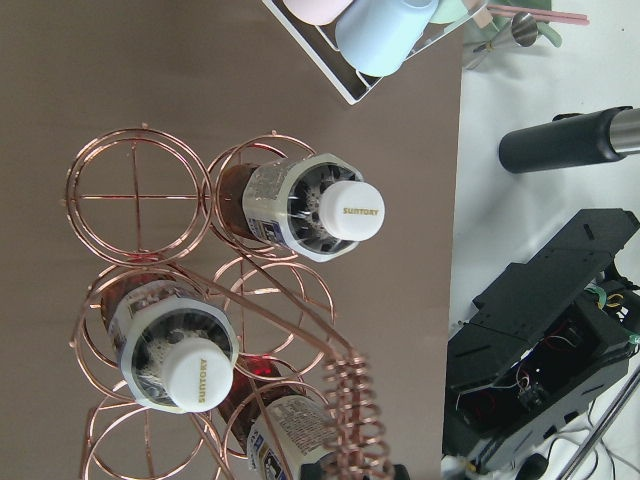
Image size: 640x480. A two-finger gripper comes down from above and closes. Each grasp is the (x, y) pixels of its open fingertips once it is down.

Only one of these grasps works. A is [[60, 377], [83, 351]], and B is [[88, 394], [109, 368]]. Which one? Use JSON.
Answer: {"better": "B", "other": "slips"}

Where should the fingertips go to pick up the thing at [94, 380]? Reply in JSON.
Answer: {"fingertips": [[88, 392], [106, 369]]}

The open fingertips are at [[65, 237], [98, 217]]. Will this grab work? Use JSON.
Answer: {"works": true}

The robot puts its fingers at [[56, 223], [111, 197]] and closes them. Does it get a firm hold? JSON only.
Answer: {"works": true}

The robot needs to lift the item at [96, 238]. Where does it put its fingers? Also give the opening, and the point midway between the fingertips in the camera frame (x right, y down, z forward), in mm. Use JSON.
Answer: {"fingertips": [[61, 227], [96, 214]], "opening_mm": 36, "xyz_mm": [-251, -23, 483]}

